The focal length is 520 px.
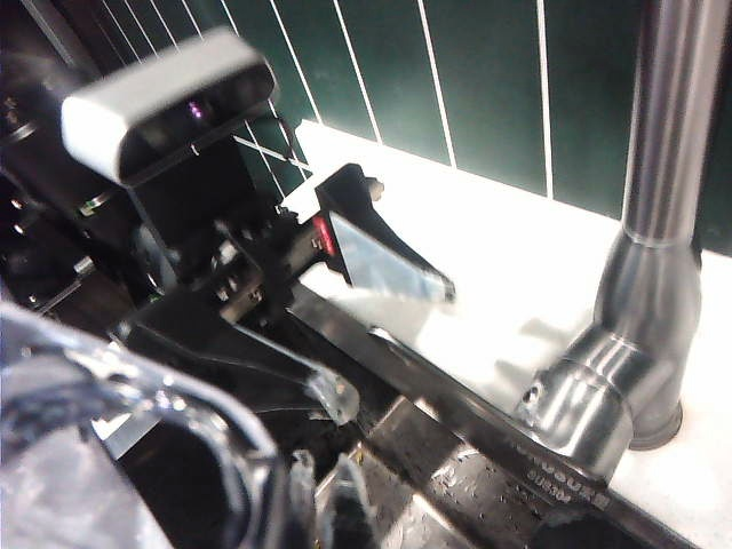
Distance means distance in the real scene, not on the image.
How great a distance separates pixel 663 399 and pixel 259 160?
1.739ft

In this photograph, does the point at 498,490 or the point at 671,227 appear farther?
the point at 498,490

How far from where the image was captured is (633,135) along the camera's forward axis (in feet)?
0.523

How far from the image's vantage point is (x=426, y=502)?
0.472 m

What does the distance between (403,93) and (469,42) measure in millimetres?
78

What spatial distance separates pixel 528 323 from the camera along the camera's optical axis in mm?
343

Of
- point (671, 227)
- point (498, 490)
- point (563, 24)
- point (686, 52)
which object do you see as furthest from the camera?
point (498, 490)

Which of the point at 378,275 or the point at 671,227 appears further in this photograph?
the point at 378,275

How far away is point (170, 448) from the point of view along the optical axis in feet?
1.268

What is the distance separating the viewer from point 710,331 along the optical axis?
29.2cm

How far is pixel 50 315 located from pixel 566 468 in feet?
0.837

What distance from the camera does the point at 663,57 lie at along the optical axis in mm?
137

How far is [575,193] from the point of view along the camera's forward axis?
1.018 feet

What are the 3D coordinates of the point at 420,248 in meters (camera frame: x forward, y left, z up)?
(0.423, -0.039, 0.020)

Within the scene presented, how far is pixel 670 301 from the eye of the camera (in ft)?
0.637

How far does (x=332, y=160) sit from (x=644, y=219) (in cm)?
35.1

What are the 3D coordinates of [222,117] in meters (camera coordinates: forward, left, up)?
(0.197, 0.057, 0.059)

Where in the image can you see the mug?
[109, 439]
